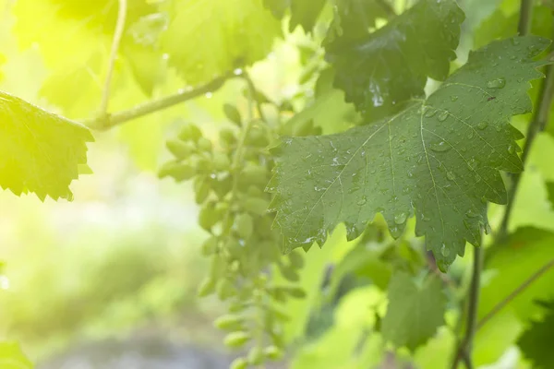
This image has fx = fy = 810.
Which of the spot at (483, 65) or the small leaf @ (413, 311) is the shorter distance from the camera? spot at (483, 65)
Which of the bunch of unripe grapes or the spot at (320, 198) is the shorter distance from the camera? spot at (320, 198)
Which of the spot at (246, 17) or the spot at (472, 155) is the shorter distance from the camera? spot at (472, 155)
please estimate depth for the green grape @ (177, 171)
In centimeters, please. 41.0
